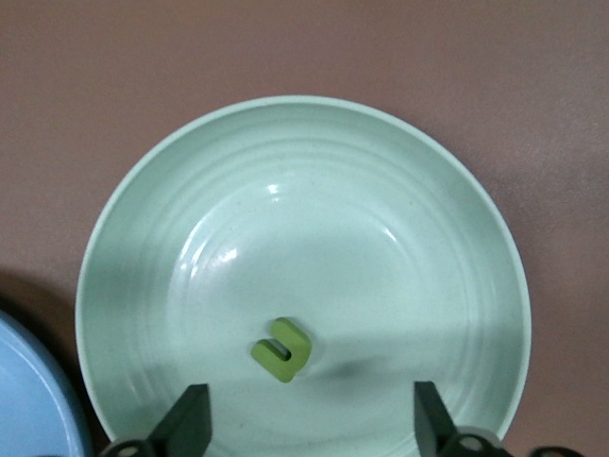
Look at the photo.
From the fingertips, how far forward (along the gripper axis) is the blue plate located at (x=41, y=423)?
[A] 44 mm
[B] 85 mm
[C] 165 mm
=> [A] 44 mm
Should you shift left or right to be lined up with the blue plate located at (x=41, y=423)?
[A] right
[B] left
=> [B] left
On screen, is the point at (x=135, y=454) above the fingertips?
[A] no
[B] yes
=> [A] no
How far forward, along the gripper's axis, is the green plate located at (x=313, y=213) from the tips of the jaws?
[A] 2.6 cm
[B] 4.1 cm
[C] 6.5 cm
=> [B] 4.1 cm
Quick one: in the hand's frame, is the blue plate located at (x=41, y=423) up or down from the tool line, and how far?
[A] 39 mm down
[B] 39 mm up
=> [A] 39 mm down
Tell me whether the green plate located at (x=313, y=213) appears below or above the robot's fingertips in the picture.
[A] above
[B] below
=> [A] above
